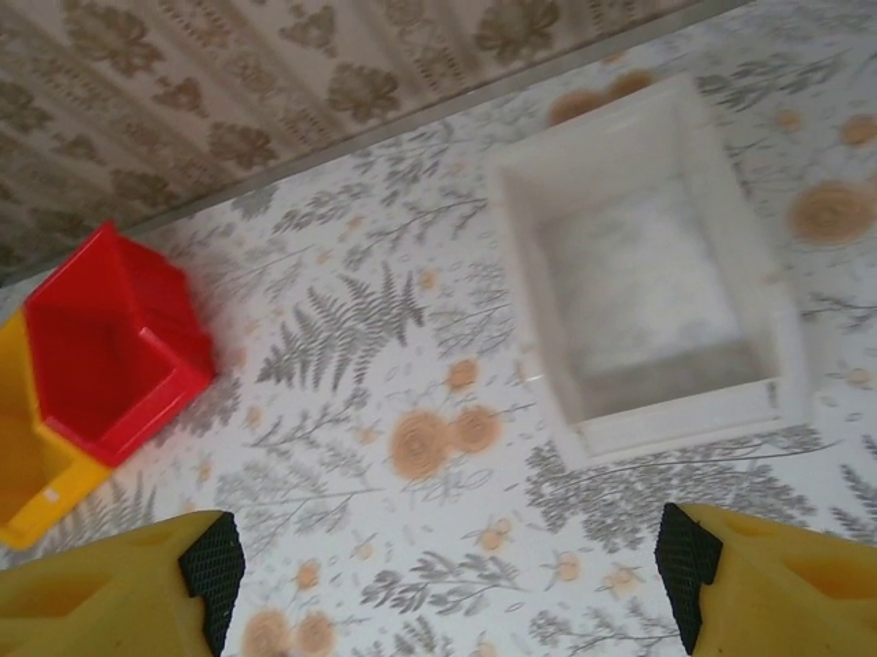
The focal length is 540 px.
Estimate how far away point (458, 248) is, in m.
0.400
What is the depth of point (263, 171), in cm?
55.0
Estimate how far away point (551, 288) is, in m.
0.357
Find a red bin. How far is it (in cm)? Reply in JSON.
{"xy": [124, 352], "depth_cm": 52.8}
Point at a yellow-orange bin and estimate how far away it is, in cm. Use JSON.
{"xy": [32, 478], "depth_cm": 51.1}
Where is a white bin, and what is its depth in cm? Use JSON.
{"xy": [655, 314], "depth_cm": 32.3}
